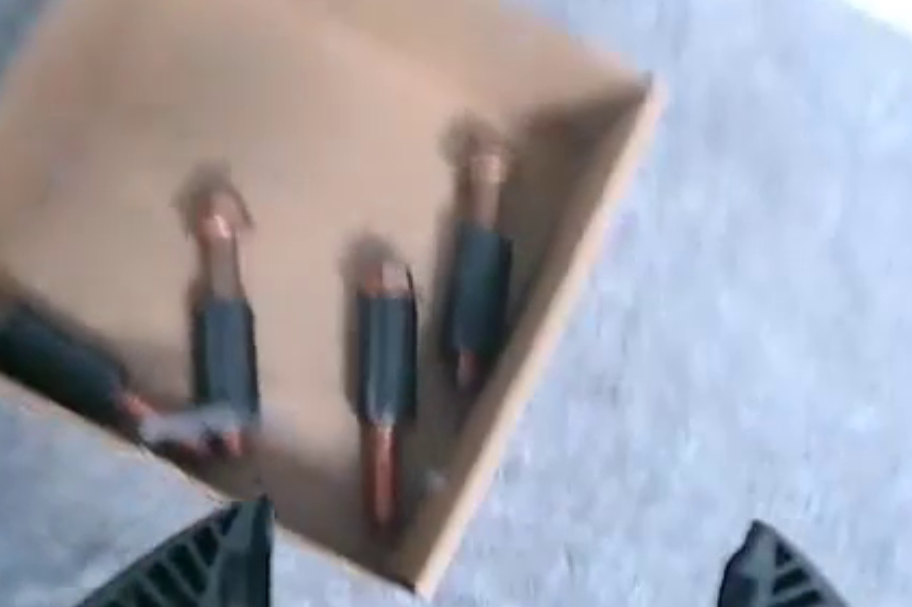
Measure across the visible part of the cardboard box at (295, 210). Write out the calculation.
Physical span ≈ 15.3 cm
Edge pixels: (13, 62), (552, 346)
Span in the image = √((552 - 13)² + (346 - 62)²) = 609 px
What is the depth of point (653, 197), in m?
0.31
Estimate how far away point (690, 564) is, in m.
0.29
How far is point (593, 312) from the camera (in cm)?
30.3
